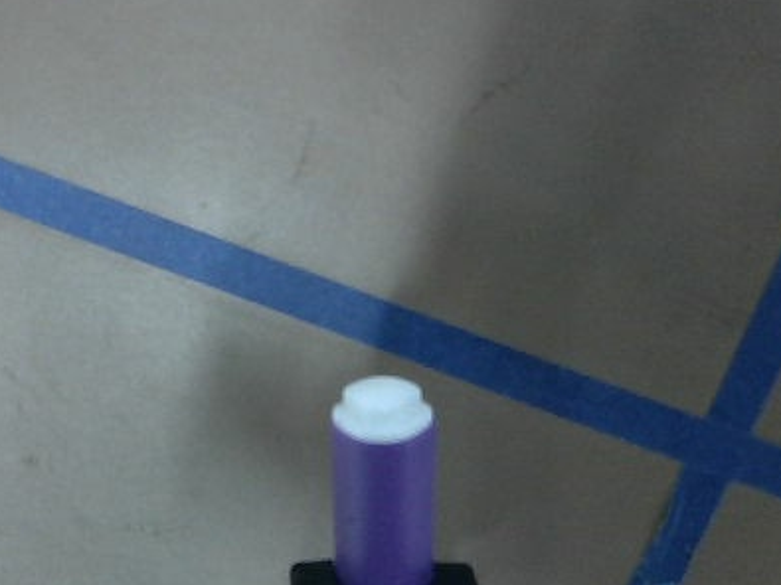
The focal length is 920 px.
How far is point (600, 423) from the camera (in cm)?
18.9
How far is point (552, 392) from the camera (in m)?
0.188
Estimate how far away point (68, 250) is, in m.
0.187
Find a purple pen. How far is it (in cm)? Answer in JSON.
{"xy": [380, 421], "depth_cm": 13.6}
